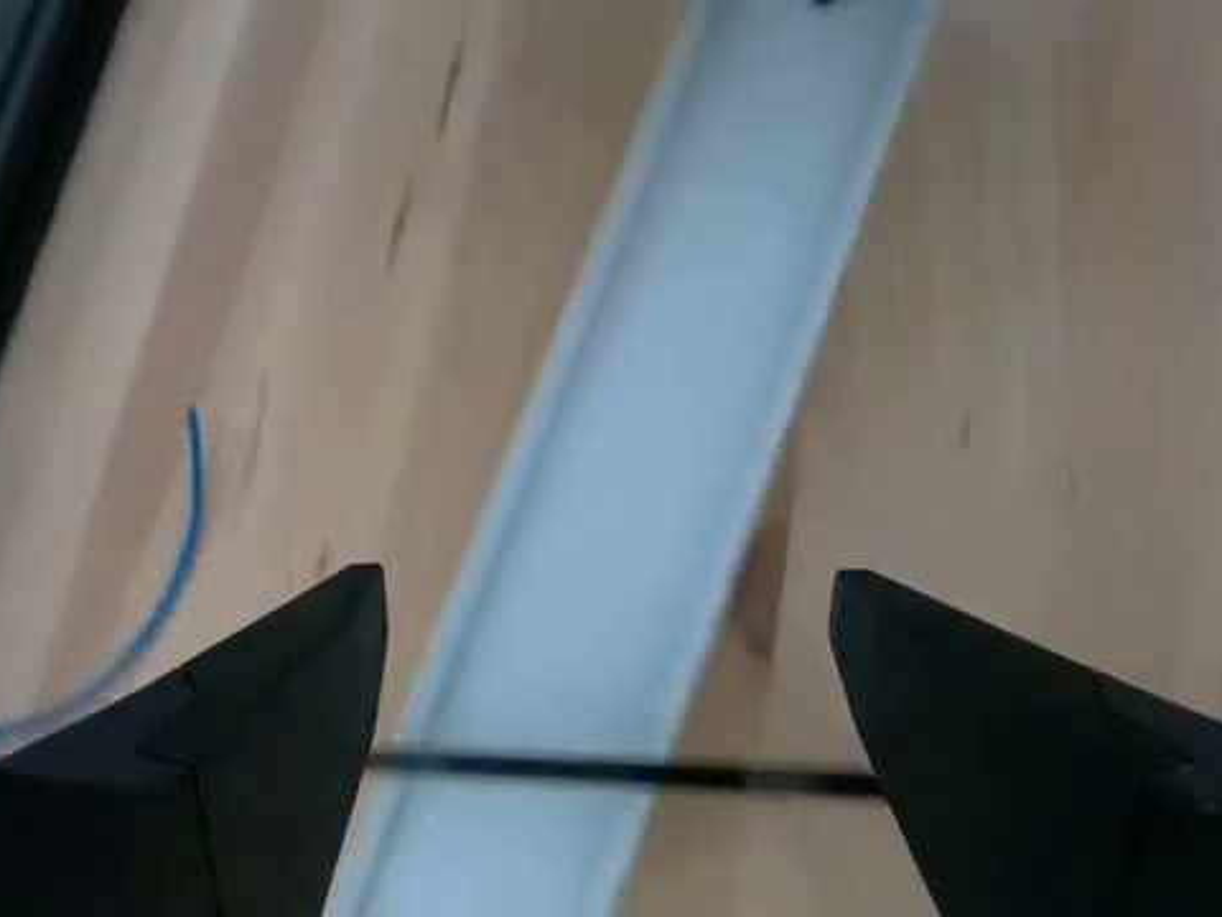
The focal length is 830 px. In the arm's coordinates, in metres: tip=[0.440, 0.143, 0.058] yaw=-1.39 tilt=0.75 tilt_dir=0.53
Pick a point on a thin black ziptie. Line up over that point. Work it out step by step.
Thin black ziptie: at (619, 770)
Where the gripper would land: (694, 660)
Offset right in the picture: about -0.016 m
Offset up in the picture: about -0.020 m
Picture right, in the arm's axes = (cos(yaw), sin(yaw)) = (cos(-1.39), sin(-1.39)) = (0.180, -0.984)
Picture up, in the arm's axes = (-sin(yaw), cos(yaw)) = (0.984, 0.180)
Move = offset right * picture right + offset up * picture up = -0.016 * (0.180, -0.984) + (-0.020) * (0.984, 0.180) = (-0.023, 0.012) m
Target = tip + move = (0.440, 0.143) + (-0.023, 0.012) = (0.417, 0.155) m
Distance to move = sqrt((-0.023)^2 + 0.012^2) = 0.026 m
Already lined up (within 0.02 m)? 0.026 >= 0.02, so no
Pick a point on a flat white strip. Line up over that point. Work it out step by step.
Flat white strip: at (673, 436)
Where the gripper would land: (694, 660)
Offset right in the picture: about -0.002 m
Offset up in the picture: about 0.047 m
Picture right, in the arm's axes = (cos(yaw), sin(yaw)) = (cos(-1.39), sin(-1.39)) = (0.180, -0.984)
Picture up, in the arm's axes = (-sin(yaw), cos(yaw)) = (0.984, 0.180)
Move = offset right * picture right + offset up * picture up = -0.002 * (0.180, -0.984) + 0.047 * (0.984, 0.180) = (0.046, 0.010) m
Target = tip + move = (0.440, 0.143) + (0.046, 0.010) = (0.486, 0.153) m
Distance to move = sqrt(0.046^2 + 0.010^2) = 0.047 m
Already lined up (within 0.02 m)? 0.047 >= 0.02, so no
